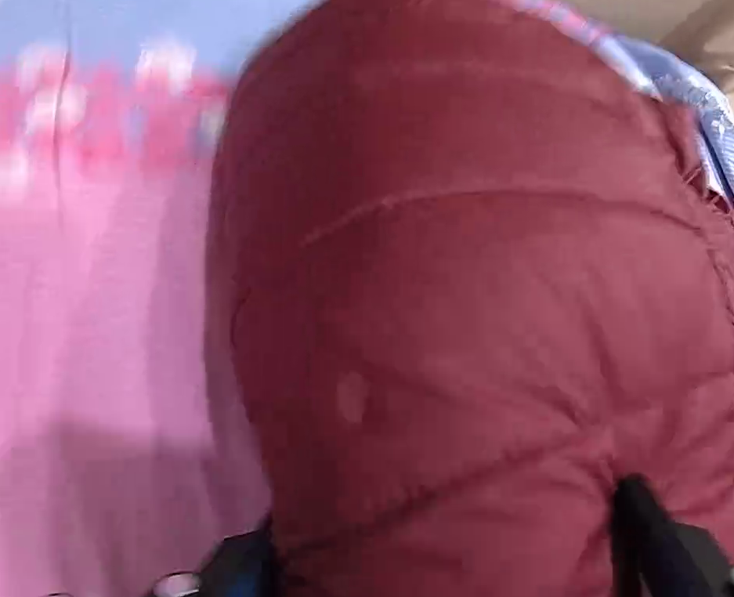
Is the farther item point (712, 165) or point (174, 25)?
point (712, 165)

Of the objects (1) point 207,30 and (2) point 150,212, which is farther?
(1) point 207,30

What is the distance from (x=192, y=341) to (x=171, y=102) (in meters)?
0.170

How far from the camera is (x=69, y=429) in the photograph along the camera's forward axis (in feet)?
0.444

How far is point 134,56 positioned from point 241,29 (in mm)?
80

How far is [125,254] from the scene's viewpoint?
0.186 metres

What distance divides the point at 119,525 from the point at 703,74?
2.705 ft

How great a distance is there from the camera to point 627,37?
0.575 metres

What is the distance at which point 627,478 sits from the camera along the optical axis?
0.091 meters

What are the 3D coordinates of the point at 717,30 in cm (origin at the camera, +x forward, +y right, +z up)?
(50.0, 48.9, 43.3)

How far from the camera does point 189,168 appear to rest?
0.229m

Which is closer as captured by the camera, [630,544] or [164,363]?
[630,544]

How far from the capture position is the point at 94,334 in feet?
0.525

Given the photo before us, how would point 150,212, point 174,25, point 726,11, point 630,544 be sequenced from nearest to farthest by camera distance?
point 630,544
point 150,212
point 174,25
point 726,11

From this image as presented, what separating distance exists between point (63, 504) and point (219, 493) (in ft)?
0.176

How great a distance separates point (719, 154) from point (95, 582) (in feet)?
2.392

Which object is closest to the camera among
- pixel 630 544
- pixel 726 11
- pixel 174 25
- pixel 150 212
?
pixel 630 544

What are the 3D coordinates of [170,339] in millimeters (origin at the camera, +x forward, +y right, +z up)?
(170, -74, -13)

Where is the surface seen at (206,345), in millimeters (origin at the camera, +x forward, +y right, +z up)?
(174, -61, -16)

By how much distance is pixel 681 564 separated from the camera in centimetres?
6.4

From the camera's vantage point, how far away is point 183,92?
270 millimetres

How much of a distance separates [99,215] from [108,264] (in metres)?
0.030

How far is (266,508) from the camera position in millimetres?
142
